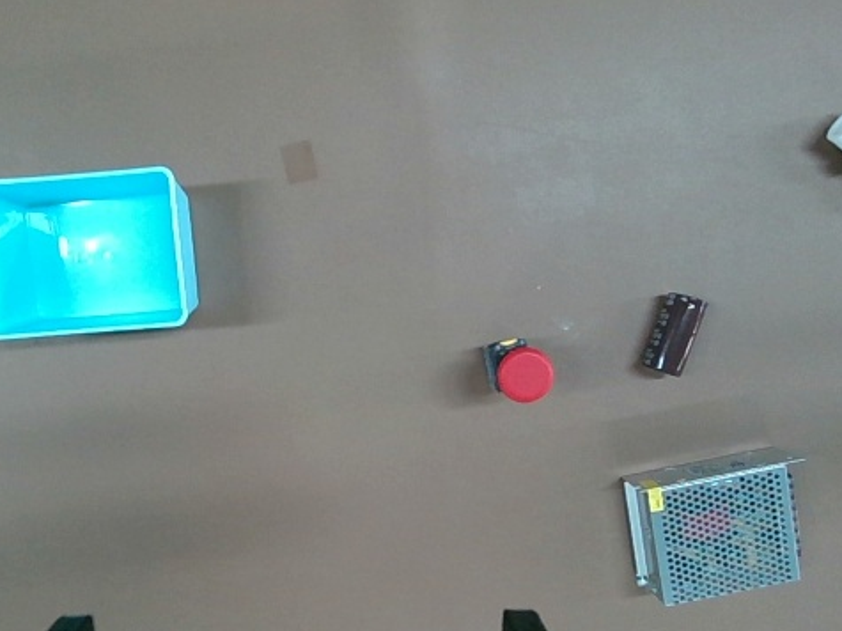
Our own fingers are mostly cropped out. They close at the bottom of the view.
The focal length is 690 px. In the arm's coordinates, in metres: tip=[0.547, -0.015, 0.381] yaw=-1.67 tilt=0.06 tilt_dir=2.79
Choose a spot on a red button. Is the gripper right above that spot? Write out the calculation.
Red button: at (523, 369)
Spot straight below the gripper: (340, 376)
Offset right in the image ≈ 0.129 m
Offset up in the image ≈ 0.014 m
Image right, in the arm's axes = (cos(yaw), sin(yaw)) = (cos(-1.67), sin(-1.67)) = (-0.099, -0.995)
Image up, in the arm's axes = (-sin(yaw), cos(yaw)) = (0.995, -0.099)
Move = offset right × image right + offset up × image up = 0.129 × (-0.099, -0.995) + 0.014 × (0.995, -0.099) = (0.001, -0.130) m
Target = tip + move = (0.547, -0.015) + (0.001, -0.130) = (0.548, -0.145) m
Length of the move = √(0.001² + (-0.130)²) = 0.130 m
Lined up (within 0.02 m)? 0.130 ≥ 0.02, so no
